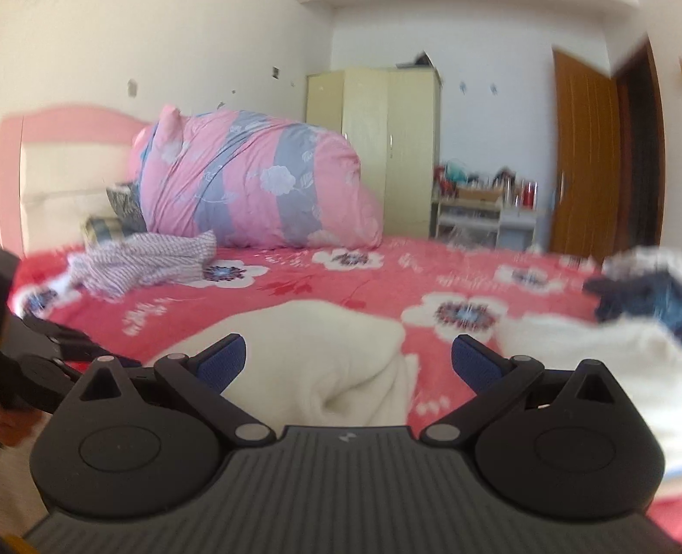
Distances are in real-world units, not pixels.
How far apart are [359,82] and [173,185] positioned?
181.3 cm

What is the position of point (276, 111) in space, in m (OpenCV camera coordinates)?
(-0.475, -1.190, 2.110)

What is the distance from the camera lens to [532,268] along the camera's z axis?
3.278ft

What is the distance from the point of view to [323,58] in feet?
8.20

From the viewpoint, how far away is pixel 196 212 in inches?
39.46

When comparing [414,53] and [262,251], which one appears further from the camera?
[414,53]

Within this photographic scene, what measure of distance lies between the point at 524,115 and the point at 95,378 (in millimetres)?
2915

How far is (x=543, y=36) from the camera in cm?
181.7

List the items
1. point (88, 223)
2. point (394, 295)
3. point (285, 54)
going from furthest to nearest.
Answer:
point (285, 54) → point (88, 223) → point (394, 295)

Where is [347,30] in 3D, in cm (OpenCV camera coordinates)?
(4.9, -236.1, 247.7)

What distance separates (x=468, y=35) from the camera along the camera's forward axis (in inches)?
82.42

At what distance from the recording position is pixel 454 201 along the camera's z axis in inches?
85.87

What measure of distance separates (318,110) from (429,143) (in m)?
0.93

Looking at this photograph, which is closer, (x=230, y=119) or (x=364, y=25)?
(x=230, y=119)

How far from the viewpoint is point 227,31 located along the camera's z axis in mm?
1472

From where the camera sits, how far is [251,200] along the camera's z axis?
3.364ft

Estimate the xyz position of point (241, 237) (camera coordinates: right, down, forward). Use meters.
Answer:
(-0.342, -0.133, 1.079)

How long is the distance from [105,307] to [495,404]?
68.4 centimetres

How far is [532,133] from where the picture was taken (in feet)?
7.00

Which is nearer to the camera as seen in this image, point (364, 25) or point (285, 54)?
point (285, 54)

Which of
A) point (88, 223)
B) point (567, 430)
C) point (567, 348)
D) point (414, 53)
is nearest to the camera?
point (567, 430)

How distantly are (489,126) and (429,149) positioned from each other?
655 millimetres

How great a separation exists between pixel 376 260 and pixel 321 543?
3.335 feet
